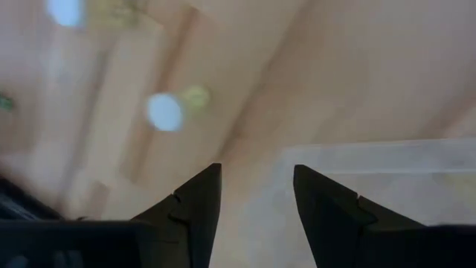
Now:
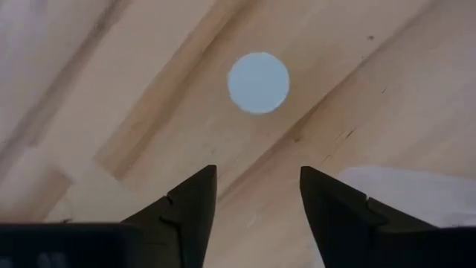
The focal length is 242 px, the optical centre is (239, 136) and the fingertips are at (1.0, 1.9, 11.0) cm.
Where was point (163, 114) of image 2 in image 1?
[148, 134]
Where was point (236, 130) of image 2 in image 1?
[193, 137]
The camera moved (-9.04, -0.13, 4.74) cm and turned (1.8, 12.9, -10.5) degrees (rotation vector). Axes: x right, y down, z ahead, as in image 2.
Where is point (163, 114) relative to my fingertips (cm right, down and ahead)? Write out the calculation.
Same point in image 1: (148, 134)
Lens distortion: small
With the camera's turn undone = (148, 134) rotated by (-1.8, -12.9, 10.5) degrees = (81, 118)
Disparity in x = 81 − 163 = -82 px
Pixels from centre = 81 − 239 = -158 px
Depth = (focal length × move right − pixels from centre × move ahead) / disparity = (242 × (-9.04) − (-158) × 4.74) / (-82) = (-2187.68 − (-748.92)) / (-82) = -1438.76 / (-82) = 17.5 cm
Right of the camera = (x − centre x) × depth / focal length = (163 − 239) × 17.5 / 242 = -5.5 cm
Down from the camera = (y − centre y) × depth / focal length = (114 − 136) × 17.5 / 242 = -1.6 cm
Offset = (right, down, depth) − fingertips = (-5.5, -1.6, 17.5) − (1.0, 1.9, 11.0) = (-6.5, -3.5, 6.5) cm
Between the fingers? no
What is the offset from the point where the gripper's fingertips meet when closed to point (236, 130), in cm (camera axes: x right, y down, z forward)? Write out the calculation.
Same point in image 1: (193, 137)
Lens distortion: small
With the camera's turn undone = (193, 137) rotated by (-1.8, -12.9, 10.5) degrees = (133, 131)
Disparity in x = 133 − 236 = -103 px
Pixels from centre = 133 − 239 = -106 px
Depth = (focal length × move right − pixels from centre × move ahead) / disparity = (242 × (-9.04) − (-106) × 4.74) / (-103) = (-2187.68 − (-502.44)) / (-103) = -1685.24 / (-103) = 16.4 cm
Right of the camera = (x − centre x) × depth / focal length = (236 − 239) × 16.4 / 242 = -0.2 cm
Down from the camera = (y − centre y) × depth / focal length = (130 − 136) × 16.4 / 242 = -0.4 cm
Offset = (right, down, depth) − fingertips = (-0.2, -0.4, 16.4) − (1.0, 1.9, 11.0) = (-1.2, -2.3, 5.4) cm
Between the fingers? no
